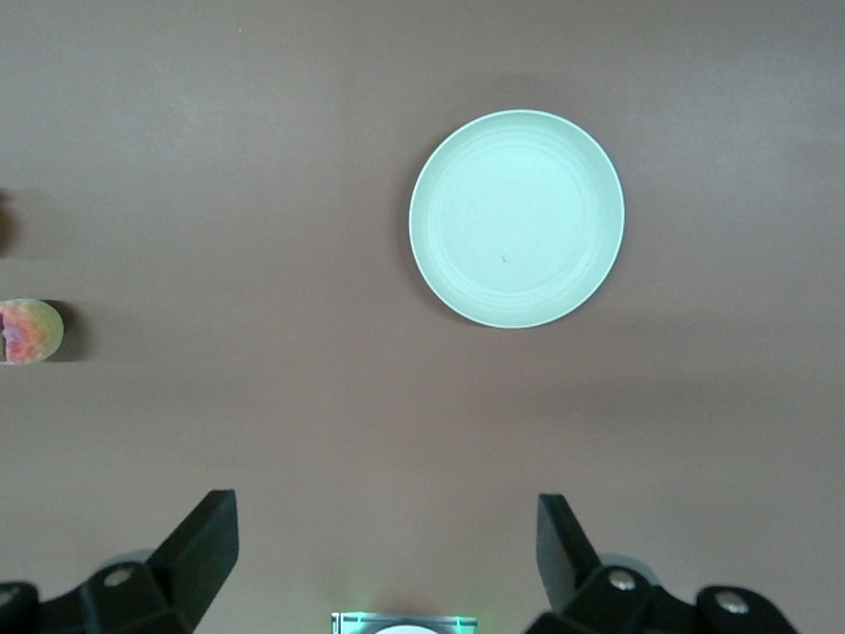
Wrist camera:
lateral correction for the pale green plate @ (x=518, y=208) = right
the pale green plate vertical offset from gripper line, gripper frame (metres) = 0.13 up
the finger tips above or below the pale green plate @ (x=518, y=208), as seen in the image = below
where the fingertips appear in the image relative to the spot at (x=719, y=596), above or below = above
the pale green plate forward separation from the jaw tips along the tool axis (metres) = 0.40
